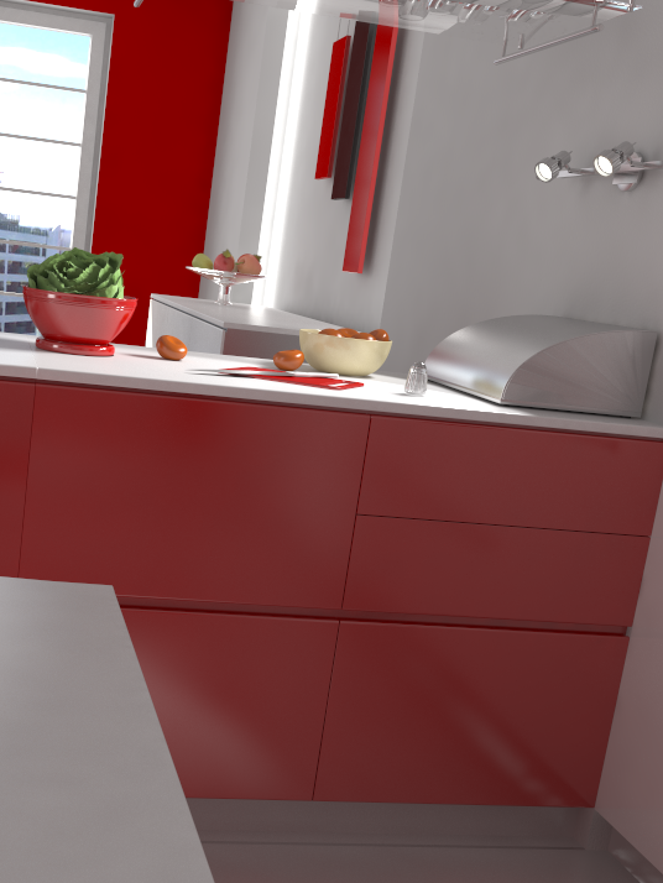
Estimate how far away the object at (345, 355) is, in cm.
240.1
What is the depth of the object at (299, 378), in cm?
215.1
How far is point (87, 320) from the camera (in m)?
2.129
